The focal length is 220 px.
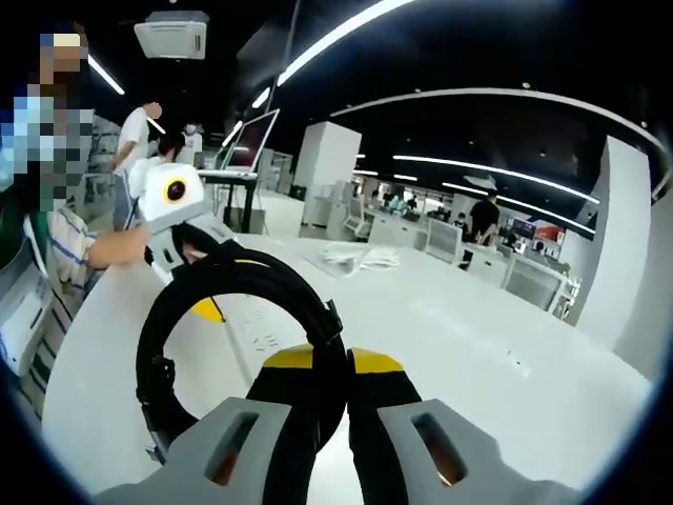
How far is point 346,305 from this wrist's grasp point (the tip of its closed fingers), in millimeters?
256

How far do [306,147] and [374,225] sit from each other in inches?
113.04

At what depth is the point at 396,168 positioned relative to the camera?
5.10 m

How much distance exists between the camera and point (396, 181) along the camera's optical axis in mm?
5167

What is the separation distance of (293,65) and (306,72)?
2.079 feet

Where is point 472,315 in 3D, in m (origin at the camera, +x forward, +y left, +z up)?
(0.440, -0.328, -0.151)

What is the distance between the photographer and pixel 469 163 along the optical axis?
154.00 inches

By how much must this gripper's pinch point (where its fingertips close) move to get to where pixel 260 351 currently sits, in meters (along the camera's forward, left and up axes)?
(0.093, 0.094, -0.056)

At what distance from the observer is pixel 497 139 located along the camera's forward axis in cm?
261.8

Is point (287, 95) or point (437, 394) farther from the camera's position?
point (287, 95)

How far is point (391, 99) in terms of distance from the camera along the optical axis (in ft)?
9.32

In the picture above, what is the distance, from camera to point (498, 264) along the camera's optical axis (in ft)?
5.69

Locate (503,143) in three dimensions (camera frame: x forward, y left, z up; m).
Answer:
(2.639, -2.874, 1.839)

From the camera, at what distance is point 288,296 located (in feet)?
0.31

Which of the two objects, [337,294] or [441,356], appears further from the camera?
[337,294]

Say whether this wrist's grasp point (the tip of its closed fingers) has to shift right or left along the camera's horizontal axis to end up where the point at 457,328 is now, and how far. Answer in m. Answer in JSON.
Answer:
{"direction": "right", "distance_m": 0.229}

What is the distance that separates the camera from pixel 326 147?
4473 mm

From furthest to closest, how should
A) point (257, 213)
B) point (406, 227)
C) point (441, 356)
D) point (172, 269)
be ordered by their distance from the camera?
point (406, 227) > point (257, 213) > point (441, 356) > point (172, 269)

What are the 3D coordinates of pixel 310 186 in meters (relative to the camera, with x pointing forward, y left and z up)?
(4.547, 0.498, 1.367)

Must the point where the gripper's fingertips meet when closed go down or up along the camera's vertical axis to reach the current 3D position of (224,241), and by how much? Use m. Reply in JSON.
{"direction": "up", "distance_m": 0.066}

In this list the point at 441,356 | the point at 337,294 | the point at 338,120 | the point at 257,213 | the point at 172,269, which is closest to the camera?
the point at 172,269

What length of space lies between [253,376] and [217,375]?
37 mm

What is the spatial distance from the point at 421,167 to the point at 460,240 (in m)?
3.56

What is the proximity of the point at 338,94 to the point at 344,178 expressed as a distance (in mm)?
1923

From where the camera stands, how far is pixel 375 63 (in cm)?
208.5

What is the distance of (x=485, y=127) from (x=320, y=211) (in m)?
3.63

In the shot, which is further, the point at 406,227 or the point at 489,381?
the point at 406,227
